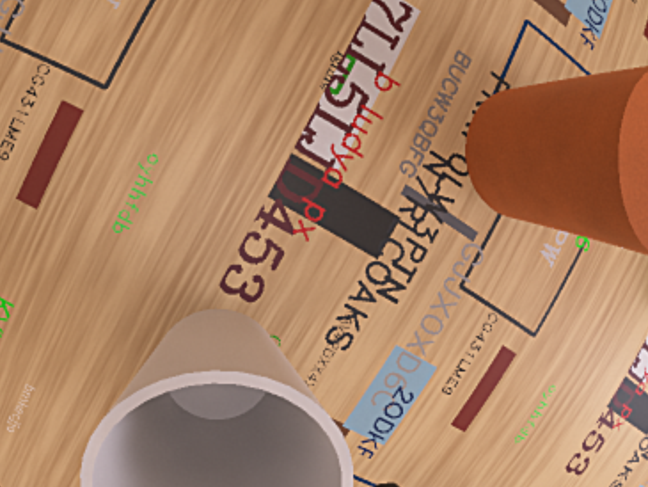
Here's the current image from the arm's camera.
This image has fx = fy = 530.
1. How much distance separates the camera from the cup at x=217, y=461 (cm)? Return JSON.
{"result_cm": 16.9}
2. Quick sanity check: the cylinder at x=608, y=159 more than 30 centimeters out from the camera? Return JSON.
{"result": false}
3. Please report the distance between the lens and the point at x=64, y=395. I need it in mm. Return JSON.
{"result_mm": 183}
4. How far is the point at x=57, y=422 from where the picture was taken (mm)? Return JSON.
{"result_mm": 184}
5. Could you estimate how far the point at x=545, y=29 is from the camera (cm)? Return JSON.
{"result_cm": 19.9}
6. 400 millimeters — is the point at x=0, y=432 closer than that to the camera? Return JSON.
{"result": true}
